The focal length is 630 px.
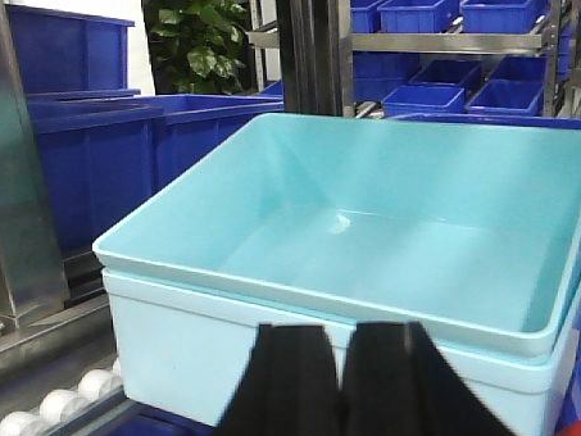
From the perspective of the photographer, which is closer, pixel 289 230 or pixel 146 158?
pixel 289 230

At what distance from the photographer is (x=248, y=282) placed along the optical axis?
385mm

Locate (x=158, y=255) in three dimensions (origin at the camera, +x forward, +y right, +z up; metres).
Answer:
(0.477, -0.097, -0.028)

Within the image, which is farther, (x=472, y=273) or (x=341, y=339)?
(x=472, y=273)

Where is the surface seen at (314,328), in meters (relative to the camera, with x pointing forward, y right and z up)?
(0.115, 0.004, -0.020)

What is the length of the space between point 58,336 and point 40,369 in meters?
0.028

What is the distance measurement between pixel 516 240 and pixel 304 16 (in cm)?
41.4

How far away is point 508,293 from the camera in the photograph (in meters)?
0.464

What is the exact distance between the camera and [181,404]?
44.8cm

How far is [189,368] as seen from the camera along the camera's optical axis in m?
0.430

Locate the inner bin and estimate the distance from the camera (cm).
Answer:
(386, 227), 56.4 cm

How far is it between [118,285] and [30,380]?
0.485ft

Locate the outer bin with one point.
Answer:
[194,343]

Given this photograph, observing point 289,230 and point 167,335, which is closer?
point 167,335

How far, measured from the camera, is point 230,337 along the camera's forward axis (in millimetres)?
401

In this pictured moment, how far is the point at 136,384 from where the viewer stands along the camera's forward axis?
1.517 ft

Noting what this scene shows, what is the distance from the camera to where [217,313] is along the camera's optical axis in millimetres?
398

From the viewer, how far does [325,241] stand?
0.557 m

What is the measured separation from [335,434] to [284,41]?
77.9 cm
